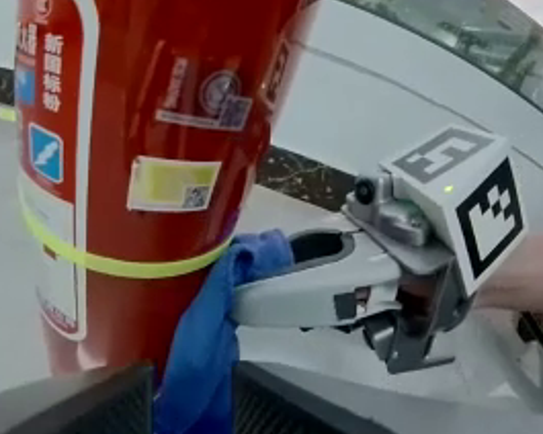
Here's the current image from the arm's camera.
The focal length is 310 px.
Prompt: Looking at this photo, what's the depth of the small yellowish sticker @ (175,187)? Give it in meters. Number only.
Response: 0.110

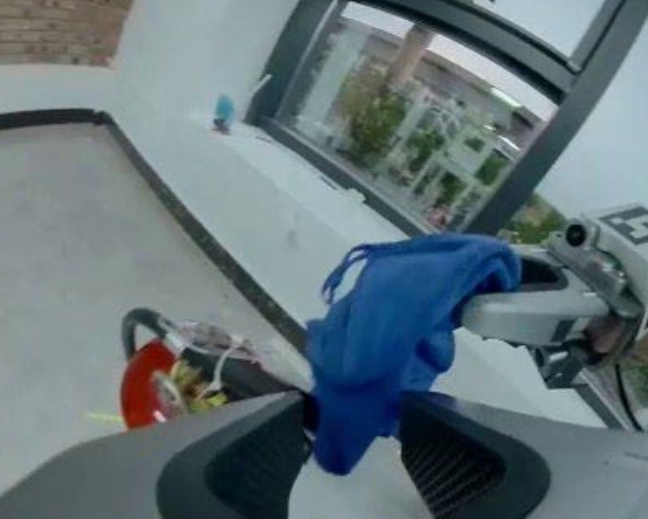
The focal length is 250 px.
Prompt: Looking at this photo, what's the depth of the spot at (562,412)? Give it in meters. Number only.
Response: 0.412

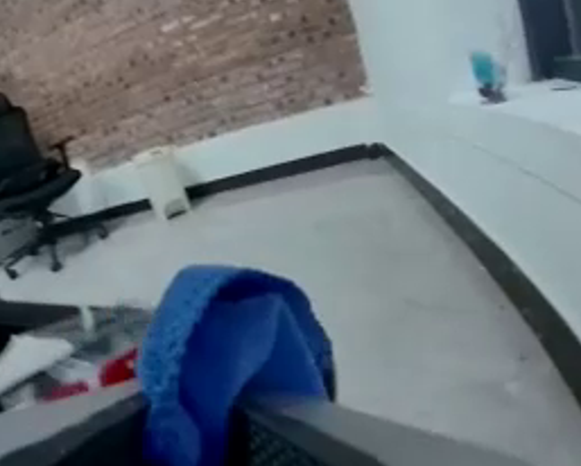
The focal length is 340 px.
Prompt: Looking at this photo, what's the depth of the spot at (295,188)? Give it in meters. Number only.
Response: 1.821

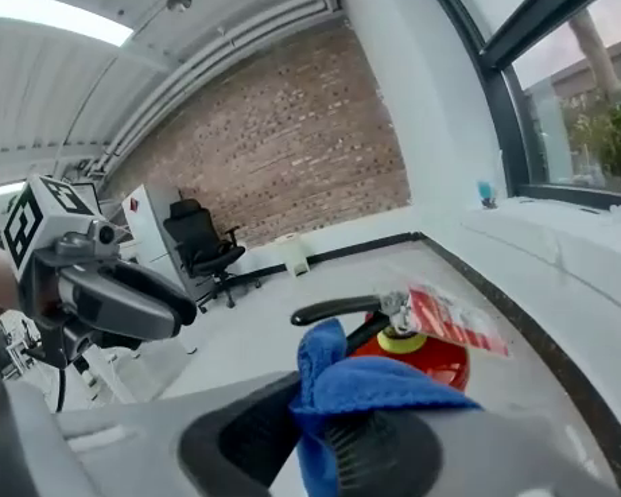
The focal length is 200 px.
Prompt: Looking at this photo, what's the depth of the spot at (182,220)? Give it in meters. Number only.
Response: 1.968

